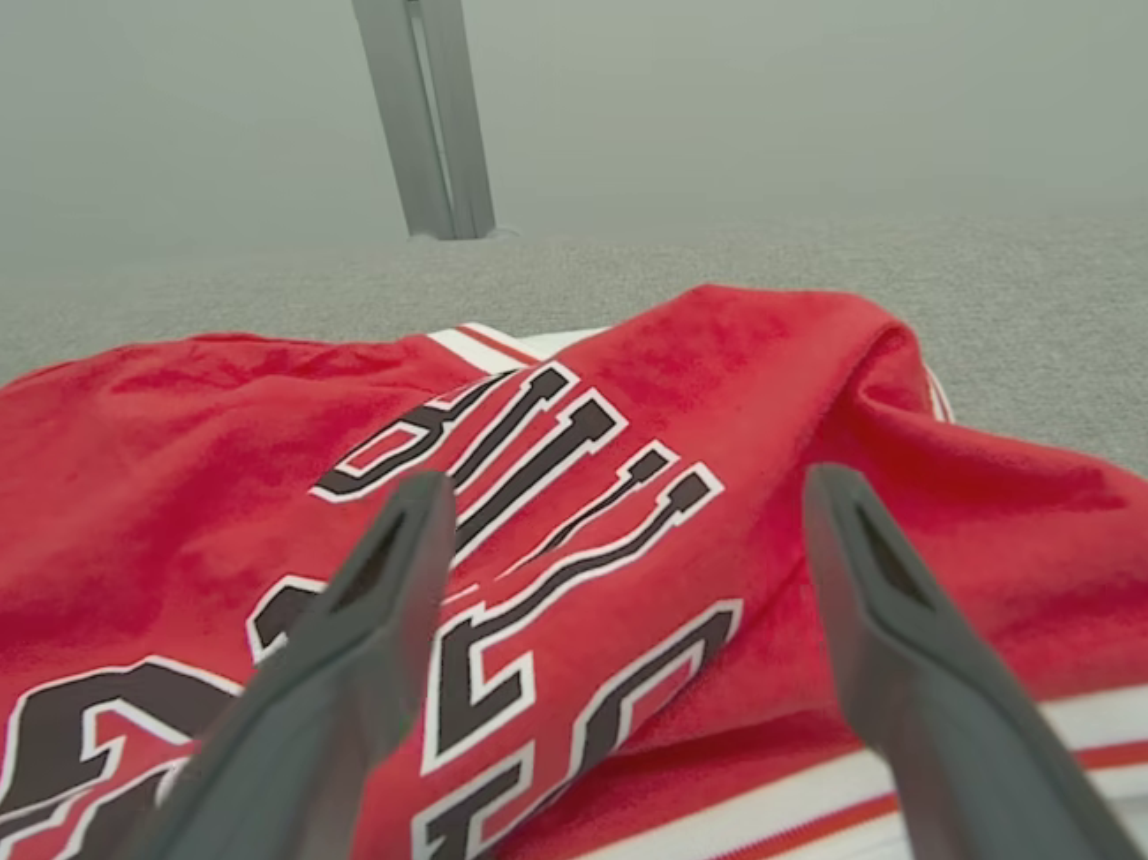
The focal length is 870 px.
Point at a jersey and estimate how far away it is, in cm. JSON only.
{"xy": [83, 498], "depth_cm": 23.5}
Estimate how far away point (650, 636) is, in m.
0.152
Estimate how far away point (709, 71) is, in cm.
64.9
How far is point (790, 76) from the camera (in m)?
0.649
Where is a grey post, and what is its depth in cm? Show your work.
Pixel: (405, 25)
Edge pixels: (357, 23), (459, 2)
Size in the image = √((459 - 357)² + (23 - 2)²) = 104 px
Physical size ≈ 7.7 cm
Depth = focal length × physical size / size in the image = 870 × 7.7 / 104 = 64.4 cm
